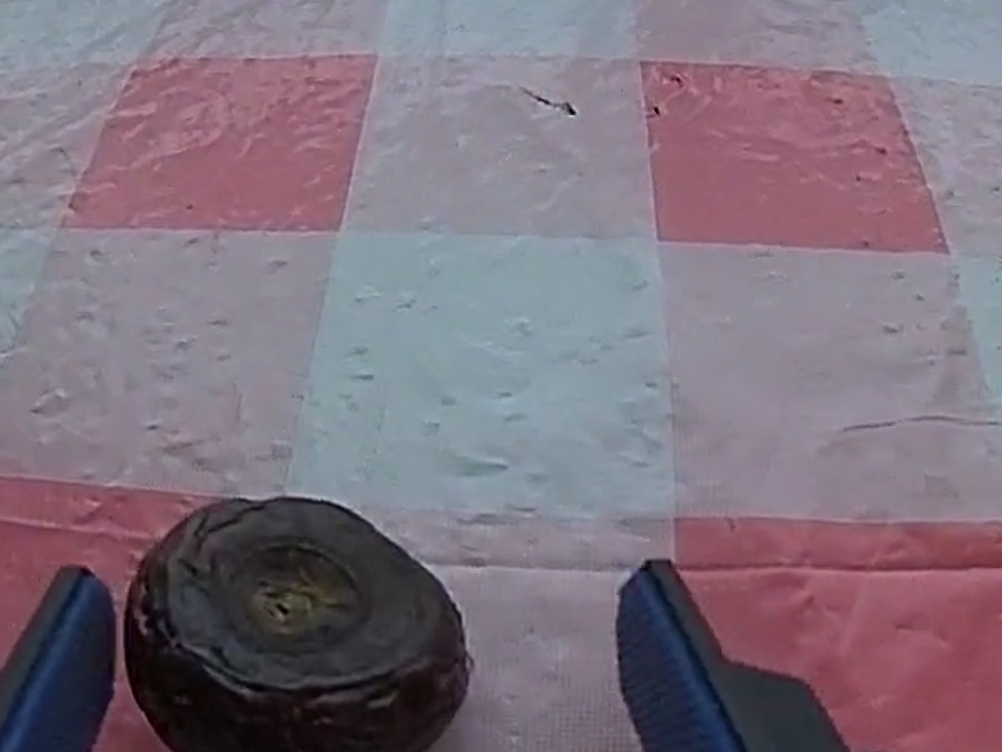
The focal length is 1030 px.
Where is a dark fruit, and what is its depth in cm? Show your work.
Location: (294, 640)
Edge pixels: (122, 645), (468, 645)
Size in the image = 468 − 122 = 346 px
True size ≈ 4.0 cm
Depth = focal length × true size / size in the image = 1030 × 4.0 / 346 = 11.9 cm
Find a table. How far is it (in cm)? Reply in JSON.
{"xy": [710, 304], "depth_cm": 16.7}
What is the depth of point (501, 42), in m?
0.220
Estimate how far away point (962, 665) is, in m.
0.121
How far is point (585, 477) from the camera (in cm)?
14.9
